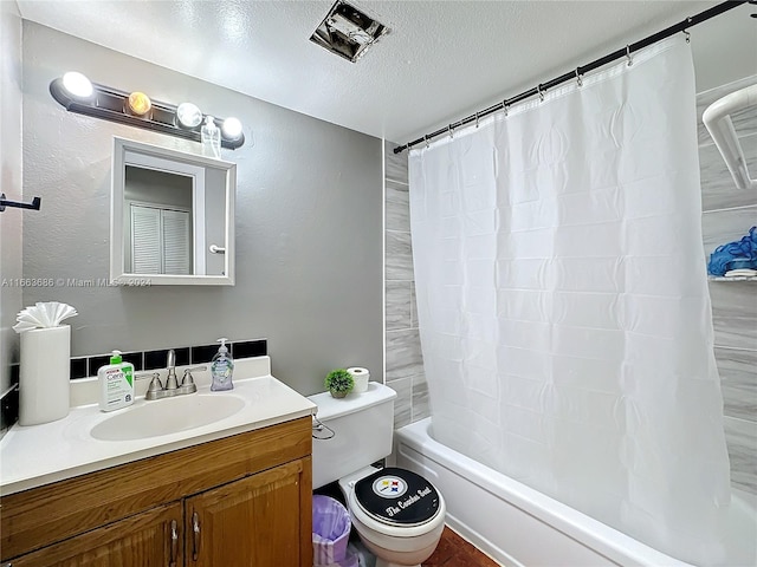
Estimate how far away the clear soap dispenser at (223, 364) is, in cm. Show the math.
Edges: (222, 337), (222, 391)
True span: about 21.3 cm
Apparent span = 391 - 337 = 54 px
Focal length: about 340 px
Depth = focal length * true span / apparent span = 340 * 21.3 / 54 = 134.1 cm
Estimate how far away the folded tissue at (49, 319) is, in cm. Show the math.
Edges: (15, 320), (76, 310)
True span: about 19.0 cm
Apparent span = sqrt((76 - 15)^2 + (320 - 310)^2) = 62 px
Depth = focal length * true span / apparent span = 340 * 19.0 / 62 = 104.2 cm
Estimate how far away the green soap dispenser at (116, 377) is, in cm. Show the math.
Edges: (115, 350), (118, 409)
True span: about 20.0 cm
Apparent span = sqrt((118 - 115)^2 + (409 - 350)^2) = 59 px
Depth = focal length * true span / apparent span = 340 * 20.0 / 59 = 115.3 cm
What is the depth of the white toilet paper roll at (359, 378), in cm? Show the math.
Edges: (358, 367), (358, 393)
True span: about 13.6 cm
Apparent span = 393 - 367 = 26 px
Depth = focal length * true span / apparent span = 340 * 13.6 / 26 = 177.8 cm
